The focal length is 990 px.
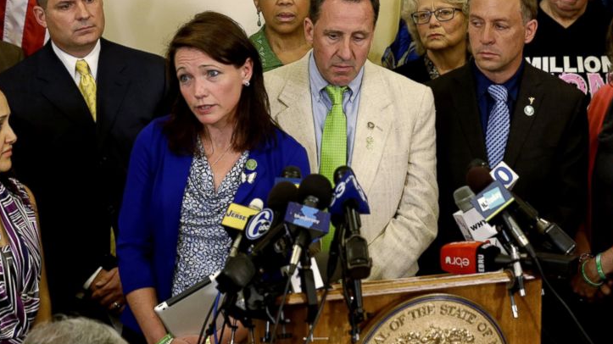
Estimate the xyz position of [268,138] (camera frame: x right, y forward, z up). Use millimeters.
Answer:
(-109, 2844, 96)

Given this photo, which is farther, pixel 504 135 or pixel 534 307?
pixel 504 135

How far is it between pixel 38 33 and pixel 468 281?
2771 mm

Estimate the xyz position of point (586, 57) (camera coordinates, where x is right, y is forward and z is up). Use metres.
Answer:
(1.16, 4.15, 0.48)

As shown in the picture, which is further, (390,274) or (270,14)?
(270,14)

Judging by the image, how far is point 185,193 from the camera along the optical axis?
2.79 m

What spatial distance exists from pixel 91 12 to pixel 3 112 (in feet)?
2.69

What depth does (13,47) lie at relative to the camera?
4.08 m

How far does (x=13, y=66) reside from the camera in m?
3.66

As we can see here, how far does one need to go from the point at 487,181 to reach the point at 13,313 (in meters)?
1.48

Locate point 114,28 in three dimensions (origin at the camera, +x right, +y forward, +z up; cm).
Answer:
(-89, 462, 67)

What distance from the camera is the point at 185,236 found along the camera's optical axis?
9.18ft

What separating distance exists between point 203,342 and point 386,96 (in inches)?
50.0

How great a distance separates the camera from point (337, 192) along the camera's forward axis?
1979mm

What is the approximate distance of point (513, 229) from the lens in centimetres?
209

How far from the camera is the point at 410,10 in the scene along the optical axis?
4.20 m

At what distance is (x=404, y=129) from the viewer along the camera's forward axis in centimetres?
306

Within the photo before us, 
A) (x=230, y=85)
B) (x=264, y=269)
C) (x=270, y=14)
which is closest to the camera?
(x=264, y=269)

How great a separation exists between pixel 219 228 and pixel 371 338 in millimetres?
841

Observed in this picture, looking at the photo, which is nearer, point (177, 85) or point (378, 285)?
point (378, 285)

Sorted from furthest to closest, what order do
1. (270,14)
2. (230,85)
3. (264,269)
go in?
(270,14) → (230,85) → (264,269)

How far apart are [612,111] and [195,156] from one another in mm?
1555

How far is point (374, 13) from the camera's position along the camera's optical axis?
122 inches
